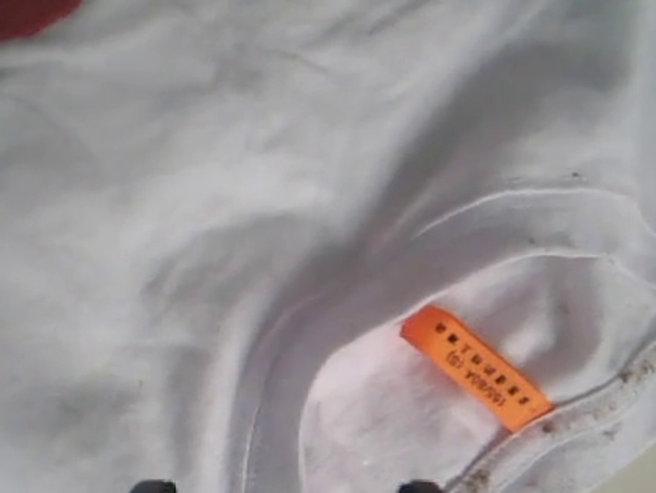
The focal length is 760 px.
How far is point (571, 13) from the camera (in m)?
0.220
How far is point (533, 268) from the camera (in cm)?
21.9
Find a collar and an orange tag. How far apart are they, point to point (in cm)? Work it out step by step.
Collar: at (269, 433), depth ≈ 19.6 cm
Orange tag: at (471, 367), depth ≈ 20.8 cm
Gap in the image plane ≈ 5.7 cm
Depth gap = 20.8 - 19.6 = 1.2 cm
Straight-line distance = √(gap in the image plane² + depth gap²) = √(5.7² + 1.2²) = 5.8 cm
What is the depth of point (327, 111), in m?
0.206
